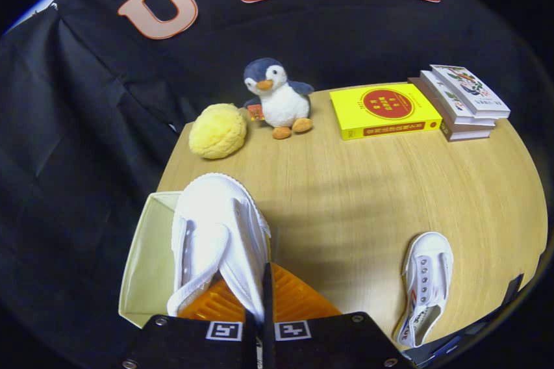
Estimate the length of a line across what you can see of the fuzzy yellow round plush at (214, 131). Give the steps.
Actual size ≈ 14.5 cm
Opposite edges: (190, 131), (246, 131)
Size in the image = 246 − 190 = 56 px
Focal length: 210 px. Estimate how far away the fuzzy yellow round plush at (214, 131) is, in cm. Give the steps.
Depth = focal length × actual size / size in the image = 210 × 14.5 / 56 = 54.4 cm
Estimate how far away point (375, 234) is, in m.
0.32
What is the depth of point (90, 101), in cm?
68.3
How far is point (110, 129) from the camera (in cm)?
79.8
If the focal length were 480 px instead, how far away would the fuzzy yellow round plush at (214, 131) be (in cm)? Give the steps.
Depth = focal length × actual size / size in the image = 480 × 14.5 / 56 = 124.3 cm
